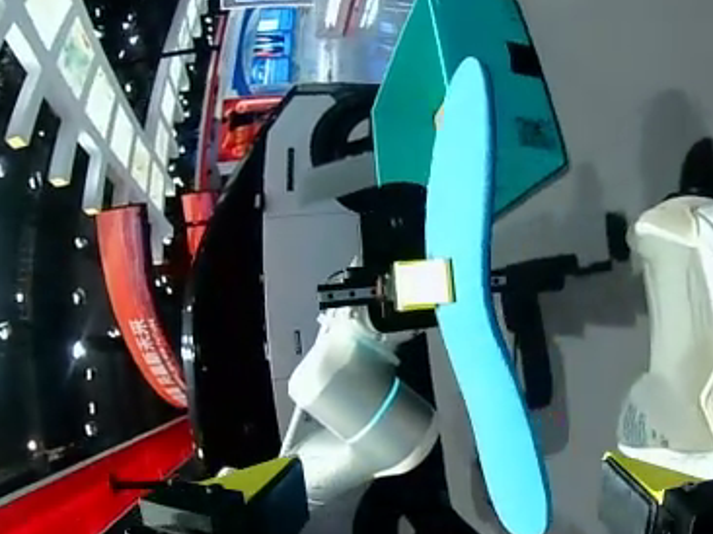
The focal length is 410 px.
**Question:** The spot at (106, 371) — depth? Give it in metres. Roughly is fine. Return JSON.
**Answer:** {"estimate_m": 5.87}

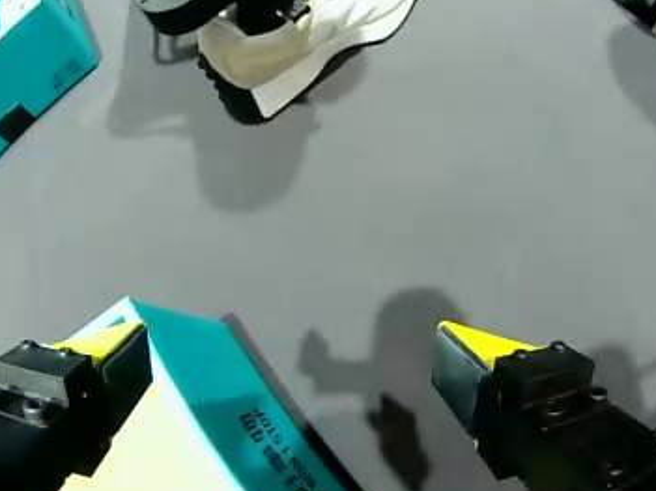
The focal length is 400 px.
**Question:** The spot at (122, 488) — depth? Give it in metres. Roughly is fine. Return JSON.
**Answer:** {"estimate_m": 0.28}

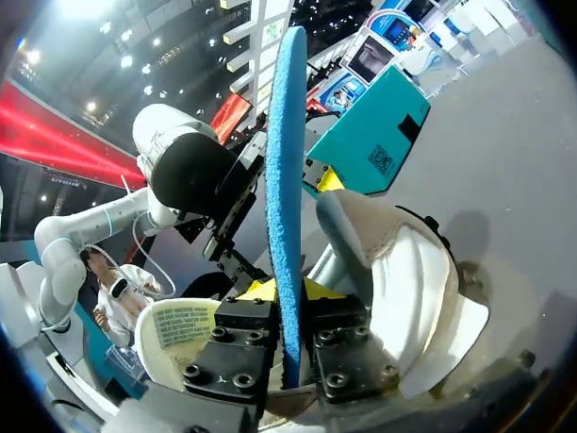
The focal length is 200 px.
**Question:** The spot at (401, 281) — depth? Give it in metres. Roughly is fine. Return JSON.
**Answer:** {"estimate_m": 0.06}

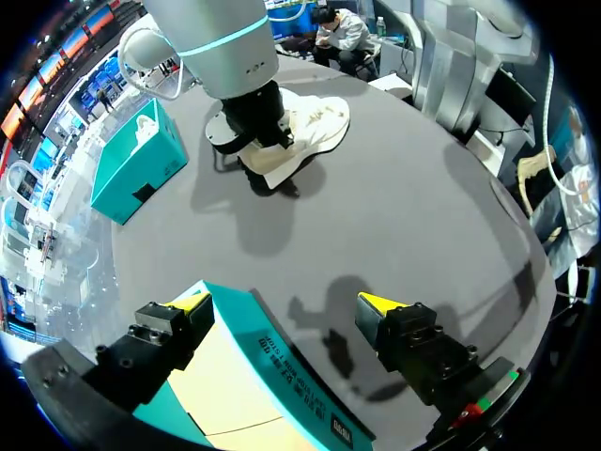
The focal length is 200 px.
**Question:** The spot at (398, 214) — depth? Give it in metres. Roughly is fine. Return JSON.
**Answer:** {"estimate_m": 0.32}

